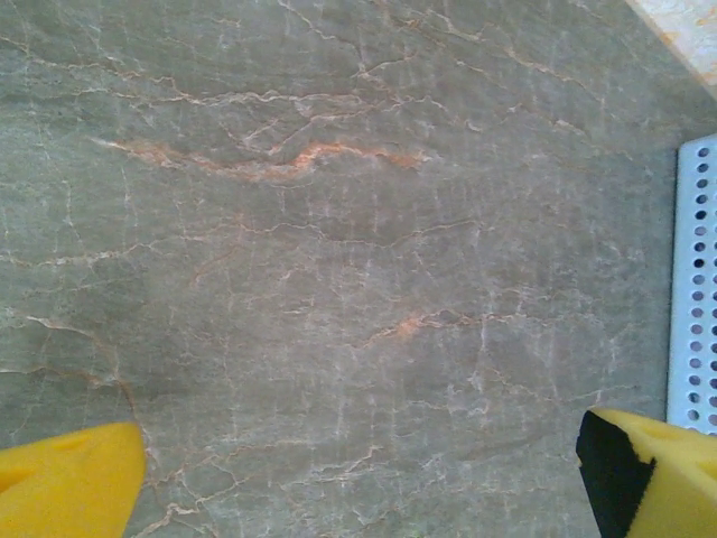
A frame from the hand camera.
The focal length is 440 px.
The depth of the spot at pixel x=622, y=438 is 7.8 centimeters.
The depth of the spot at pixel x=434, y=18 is 28.1 centimeters.
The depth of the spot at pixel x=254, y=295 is 21.9 centimeters.
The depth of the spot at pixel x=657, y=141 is 40.4 centimeters.
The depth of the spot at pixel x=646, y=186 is 39.3 centimeters.
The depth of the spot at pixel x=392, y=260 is 25.9 centimeters.
